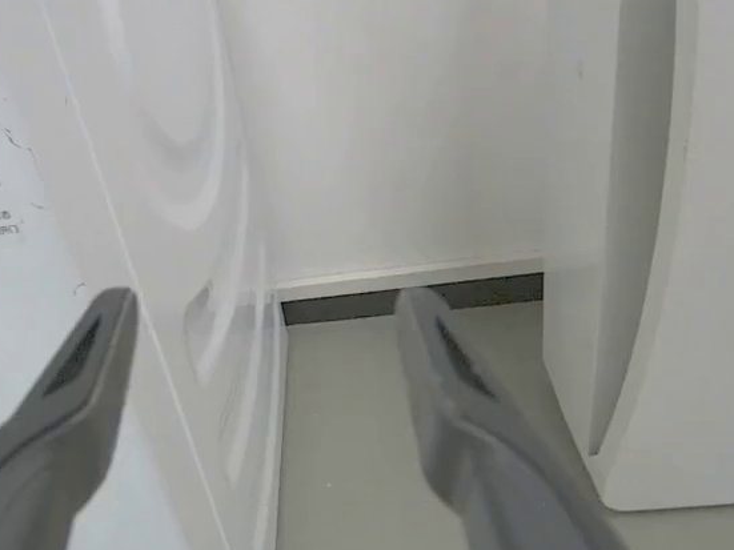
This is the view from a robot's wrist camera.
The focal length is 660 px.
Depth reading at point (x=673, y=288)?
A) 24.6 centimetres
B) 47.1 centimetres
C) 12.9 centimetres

B) 47.1 centimetres

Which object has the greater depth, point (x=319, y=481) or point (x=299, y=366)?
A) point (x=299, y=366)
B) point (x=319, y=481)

A) point (x=299, y=366)

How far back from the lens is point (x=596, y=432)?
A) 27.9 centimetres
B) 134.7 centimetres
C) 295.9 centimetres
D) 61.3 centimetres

D) 61.3 centimetres

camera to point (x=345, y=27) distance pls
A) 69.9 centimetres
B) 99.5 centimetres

A) 69.9 centimetres

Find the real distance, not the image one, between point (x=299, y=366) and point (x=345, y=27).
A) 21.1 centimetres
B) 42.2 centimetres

B) 42.2 centimetres

